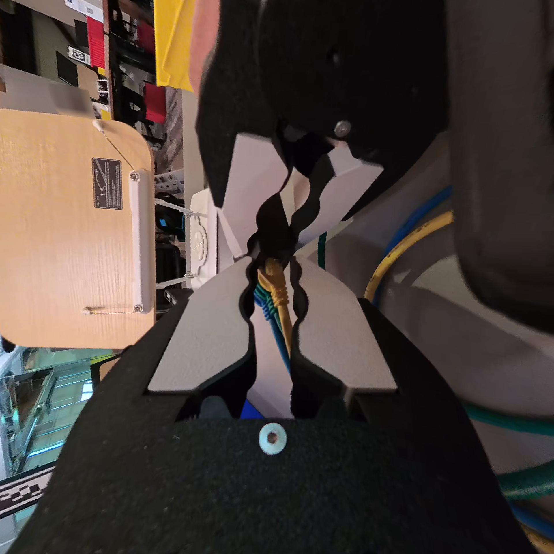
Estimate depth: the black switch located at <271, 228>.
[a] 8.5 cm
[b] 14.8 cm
b
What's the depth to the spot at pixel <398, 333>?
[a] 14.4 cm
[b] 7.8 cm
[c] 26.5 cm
b
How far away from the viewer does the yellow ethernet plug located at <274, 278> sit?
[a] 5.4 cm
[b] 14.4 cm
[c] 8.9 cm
b
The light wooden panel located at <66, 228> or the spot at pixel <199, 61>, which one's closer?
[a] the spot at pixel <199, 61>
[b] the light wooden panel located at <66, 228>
a
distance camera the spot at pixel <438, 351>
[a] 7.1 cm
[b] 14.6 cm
b
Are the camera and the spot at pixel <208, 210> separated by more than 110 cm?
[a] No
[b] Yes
a
